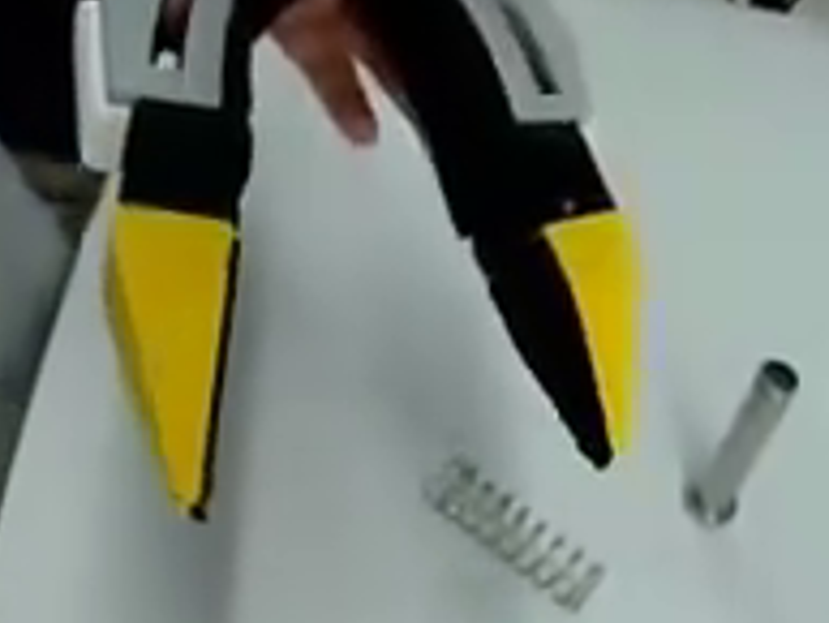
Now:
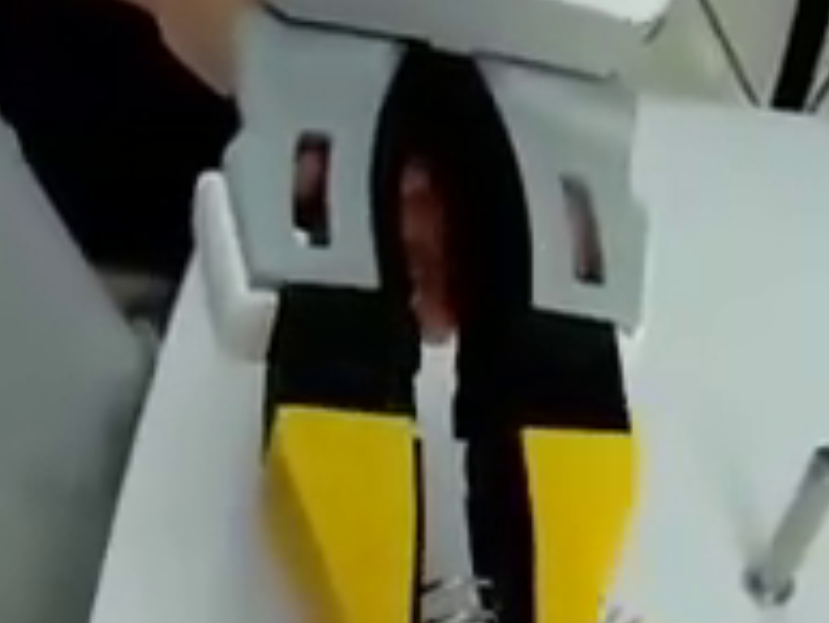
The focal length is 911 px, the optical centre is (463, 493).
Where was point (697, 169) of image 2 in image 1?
[669, 59]
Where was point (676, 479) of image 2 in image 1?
hidden
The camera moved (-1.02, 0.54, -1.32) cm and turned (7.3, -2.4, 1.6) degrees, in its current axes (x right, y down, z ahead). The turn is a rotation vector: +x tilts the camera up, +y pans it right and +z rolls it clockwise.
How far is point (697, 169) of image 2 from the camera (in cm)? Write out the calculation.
Match in image 1: (669, 59)
Lens distortion: too large to triangulate
Depth by eye: about 48.0 cm
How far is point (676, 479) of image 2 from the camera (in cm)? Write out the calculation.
Match in image 1: hidden, so can't triangulate
Depth by eye: about 31.0 cm
